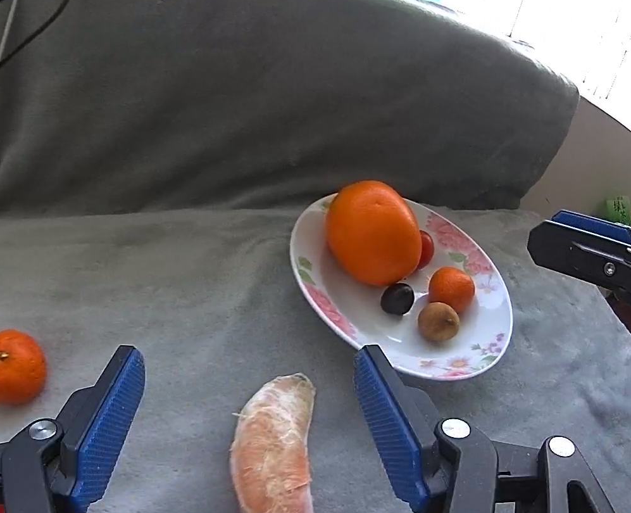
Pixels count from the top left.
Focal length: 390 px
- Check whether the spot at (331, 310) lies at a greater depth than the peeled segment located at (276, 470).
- Yes.
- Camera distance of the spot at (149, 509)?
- 14.4 cm.
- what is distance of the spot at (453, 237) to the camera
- 33.3 cm.
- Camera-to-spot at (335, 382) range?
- 22.8 cm.
